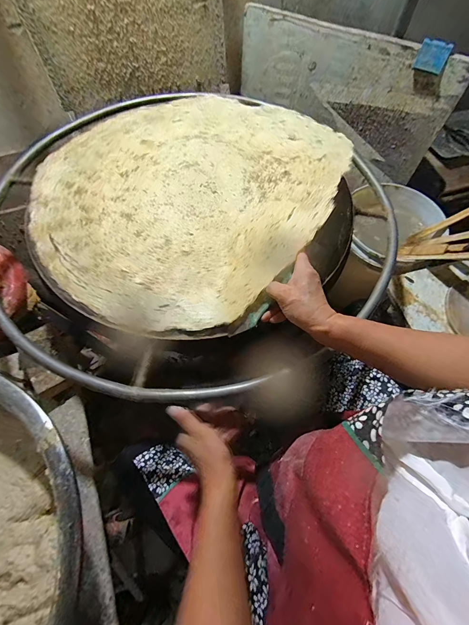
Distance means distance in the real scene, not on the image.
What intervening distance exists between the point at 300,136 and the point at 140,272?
0.456m

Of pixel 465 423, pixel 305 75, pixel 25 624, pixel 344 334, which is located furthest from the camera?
pixel 305 75

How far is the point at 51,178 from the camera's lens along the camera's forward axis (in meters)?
0.603

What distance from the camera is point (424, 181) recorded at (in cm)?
109.9

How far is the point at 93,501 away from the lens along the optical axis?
1.812 feet

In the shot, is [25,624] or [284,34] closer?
[25,624]

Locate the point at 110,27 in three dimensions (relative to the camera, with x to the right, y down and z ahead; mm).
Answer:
(-313, -719, 739)

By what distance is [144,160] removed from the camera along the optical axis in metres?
0.637

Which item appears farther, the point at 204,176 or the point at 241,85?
the point at 241,85

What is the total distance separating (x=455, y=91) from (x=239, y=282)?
0.756 meters

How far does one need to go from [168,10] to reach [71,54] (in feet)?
0.897

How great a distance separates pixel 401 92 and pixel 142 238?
30.56 inches

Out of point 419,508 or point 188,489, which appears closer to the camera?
point 419,508

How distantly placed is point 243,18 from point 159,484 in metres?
1.158

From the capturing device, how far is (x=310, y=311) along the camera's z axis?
384 millimetres

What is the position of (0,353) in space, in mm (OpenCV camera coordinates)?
(-525, 91, 667)

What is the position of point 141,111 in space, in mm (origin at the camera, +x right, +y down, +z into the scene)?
(-228, -496, 723)

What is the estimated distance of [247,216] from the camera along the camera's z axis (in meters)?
0.556

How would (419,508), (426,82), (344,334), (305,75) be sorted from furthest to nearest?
1. (305,75)
2. (426,82)
3. (344,334)
4. (419,508)

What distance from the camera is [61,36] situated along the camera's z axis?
721mm

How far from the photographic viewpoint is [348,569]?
0.164 metres

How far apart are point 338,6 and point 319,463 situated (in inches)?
48.19

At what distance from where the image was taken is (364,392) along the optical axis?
53.6cm
